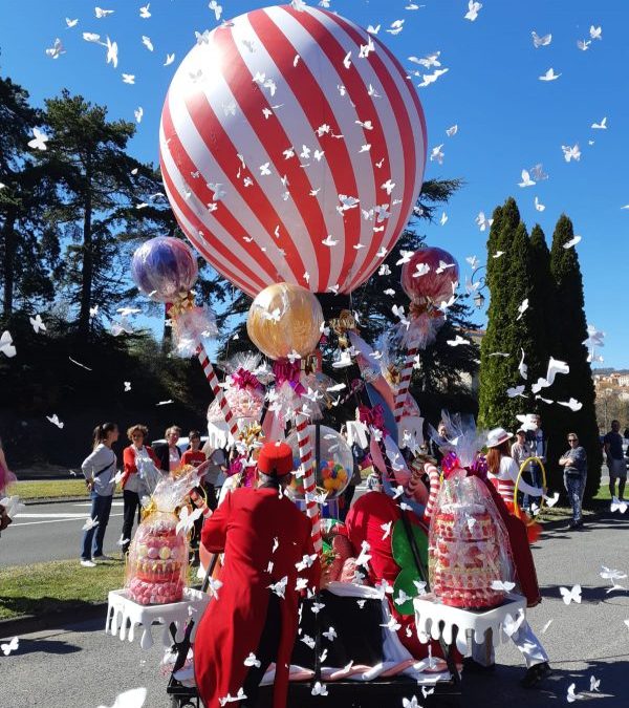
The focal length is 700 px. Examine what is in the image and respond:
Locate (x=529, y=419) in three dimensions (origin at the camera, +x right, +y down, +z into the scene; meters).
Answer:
(1.76, 0.53, 5.72)

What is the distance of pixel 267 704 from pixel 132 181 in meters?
27.5

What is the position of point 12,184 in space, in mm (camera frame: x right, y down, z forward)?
(-11892, -6678, 27453)

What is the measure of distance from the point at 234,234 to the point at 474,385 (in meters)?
23.5

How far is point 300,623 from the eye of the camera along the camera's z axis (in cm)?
384

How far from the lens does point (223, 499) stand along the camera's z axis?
3754 mm

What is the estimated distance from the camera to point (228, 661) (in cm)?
331

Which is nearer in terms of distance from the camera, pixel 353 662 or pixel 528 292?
pixel 353 662

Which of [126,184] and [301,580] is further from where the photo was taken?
[126,184]

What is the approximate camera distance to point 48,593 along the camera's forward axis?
22.8ft

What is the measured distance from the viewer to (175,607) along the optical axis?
3.76 meters

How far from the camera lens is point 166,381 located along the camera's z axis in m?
27.7

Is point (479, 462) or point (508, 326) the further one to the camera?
point (508, 326)

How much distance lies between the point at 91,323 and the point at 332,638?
2790 cm

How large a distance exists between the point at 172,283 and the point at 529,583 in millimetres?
2869

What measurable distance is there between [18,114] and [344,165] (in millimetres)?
29315

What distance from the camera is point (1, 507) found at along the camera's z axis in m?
6.24

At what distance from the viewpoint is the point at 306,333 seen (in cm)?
391

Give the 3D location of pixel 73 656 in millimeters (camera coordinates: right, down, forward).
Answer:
(-1833, 2301, 5320)

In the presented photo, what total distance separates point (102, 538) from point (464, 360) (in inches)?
753

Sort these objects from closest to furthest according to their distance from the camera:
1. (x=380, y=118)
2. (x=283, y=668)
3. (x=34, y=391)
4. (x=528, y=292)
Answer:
(x=283, y=668) → (x=380, y=118) → (x=528, y=292) → (x=34, y=391)

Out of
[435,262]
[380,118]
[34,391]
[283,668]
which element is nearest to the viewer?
[283,668]

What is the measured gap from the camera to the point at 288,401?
4062 mm
